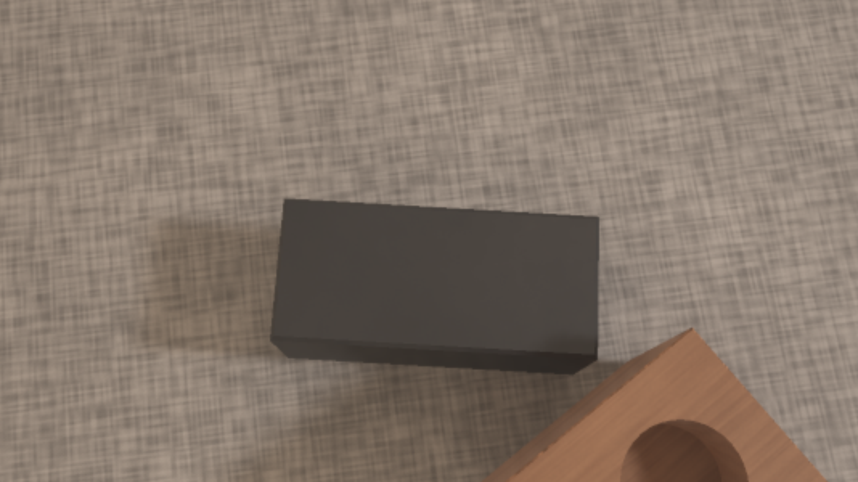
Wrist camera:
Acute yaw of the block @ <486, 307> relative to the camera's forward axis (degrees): 88
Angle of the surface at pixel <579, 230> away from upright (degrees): 90
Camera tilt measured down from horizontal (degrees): 73
